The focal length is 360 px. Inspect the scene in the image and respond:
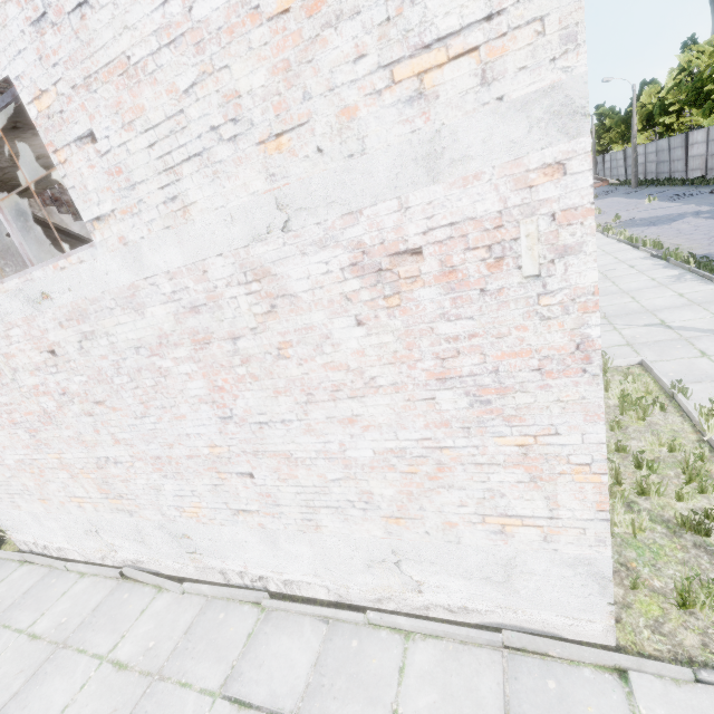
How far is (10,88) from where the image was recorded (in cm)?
312

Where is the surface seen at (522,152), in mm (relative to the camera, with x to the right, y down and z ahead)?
(961, -1187, 2070)

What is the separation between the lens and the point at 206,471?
4324mm

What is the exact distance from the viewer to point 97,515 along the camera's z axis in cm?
576

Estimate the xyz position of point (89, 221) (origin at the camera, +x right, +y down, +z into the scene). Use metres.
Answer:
(-2.47, -1.25, 3.30)

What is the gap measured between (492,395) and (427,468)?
3.12 feet

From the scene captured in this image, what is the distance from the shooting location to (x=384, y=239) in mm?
2521

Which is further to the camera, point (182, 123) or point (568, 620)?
point (568, 620)

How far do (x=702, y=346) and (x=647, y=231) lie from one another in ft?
46.5

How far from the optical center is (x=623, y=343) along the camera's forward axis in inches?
337

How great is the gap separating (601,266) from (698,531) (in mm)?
13621

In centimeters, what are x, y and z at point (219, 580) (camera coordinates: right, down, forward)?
(-207, 336, 537)

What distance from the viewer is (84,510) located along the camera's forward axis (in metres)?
5.83

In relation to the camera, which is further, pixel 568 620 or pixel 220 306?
pixel 568 620

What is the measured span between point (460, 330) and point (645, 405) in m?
5.40

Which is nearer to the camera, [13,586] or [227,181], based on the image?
[227,181]

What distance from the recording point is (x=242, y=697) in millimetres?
3826

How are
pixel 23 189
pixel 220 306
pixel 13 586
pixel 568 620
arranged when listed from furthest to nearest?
pixel 13 586 → pixel 23 189 → pixel 568 620 → pixel 220 306

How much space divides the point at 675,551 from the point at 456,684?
9.37 feet

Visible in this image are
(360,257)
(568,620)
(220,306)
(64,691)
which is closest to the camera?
(360,257)

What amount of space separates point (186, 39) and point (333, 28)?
3.45ft

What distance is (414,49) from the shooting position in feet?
6.66

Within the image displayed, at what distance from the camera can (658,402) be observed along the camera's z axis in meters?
6.09
